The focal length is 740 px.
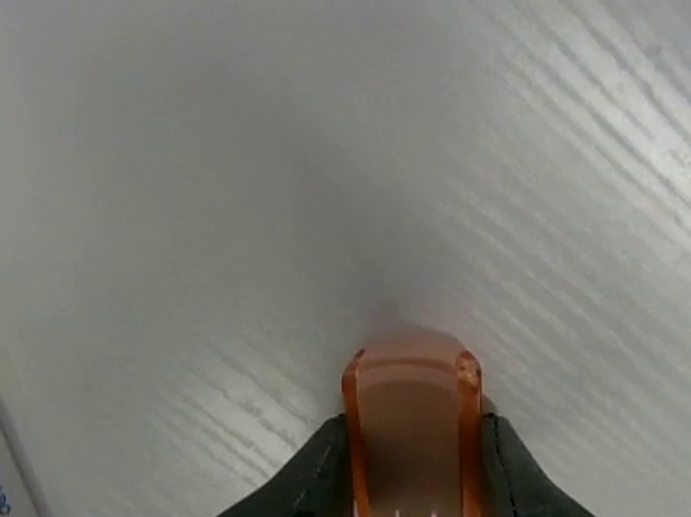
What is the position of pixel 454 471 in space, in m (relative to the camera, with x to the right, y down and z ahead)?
(0.020, 0.040, 0.133)

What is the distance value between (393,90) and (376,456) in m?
0.07

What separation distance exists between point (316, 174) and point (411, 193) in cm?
1.8

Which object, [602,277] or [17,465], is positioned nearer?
[602,277]

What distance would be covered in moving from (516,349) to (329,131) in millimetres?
55

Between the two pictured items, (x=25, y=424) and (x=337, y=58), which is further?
(x=25, y=424)

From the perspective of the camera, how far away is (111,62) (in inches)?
5.56

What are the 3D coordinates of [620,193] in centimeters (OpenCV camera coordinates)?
(5.2, -1.2, 13.6)

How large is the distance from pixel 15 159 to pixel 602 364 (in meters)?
0.12

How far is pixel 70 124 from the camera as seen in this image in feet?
0.47

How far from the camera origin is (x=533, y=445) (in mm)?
148

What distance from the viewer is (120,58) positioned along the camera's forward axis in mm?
141

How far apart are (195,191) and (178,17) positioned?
30 mm

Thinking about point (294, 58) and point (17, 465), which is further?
point (17, 465)

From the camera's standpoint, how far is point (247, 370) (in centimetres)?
15.1

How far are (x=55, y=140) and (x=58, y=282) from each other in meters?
0.03

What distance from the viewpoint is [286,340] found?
0.15 metres

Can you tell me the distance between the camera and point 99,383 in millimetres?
155

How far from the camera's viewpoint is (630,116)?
133 millimetres

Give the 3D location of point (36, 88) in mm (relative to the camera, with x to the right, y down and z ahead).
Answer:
(-55, -30, 144)

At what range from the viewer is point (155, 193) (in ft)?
0.48
